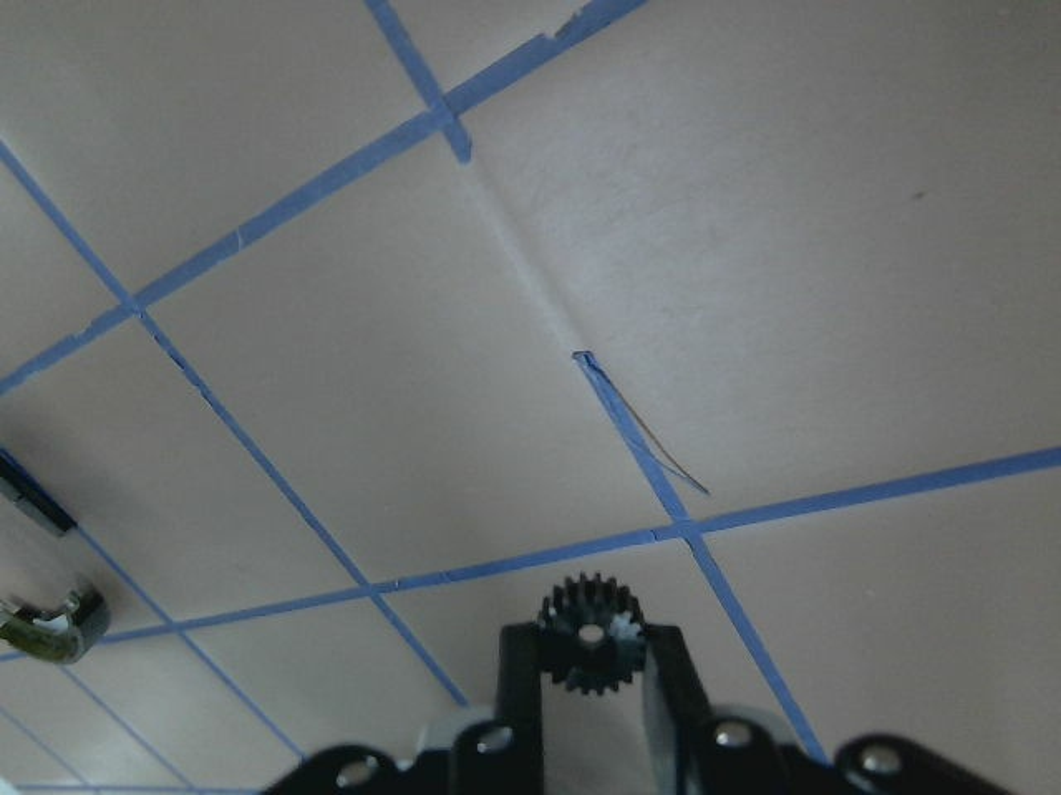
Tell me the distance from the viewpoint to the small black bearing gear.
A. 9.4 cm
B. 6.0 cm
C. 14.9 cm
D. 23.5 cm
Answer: C
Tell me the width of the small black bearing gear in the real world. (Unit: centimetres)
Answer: 1.9 cm.
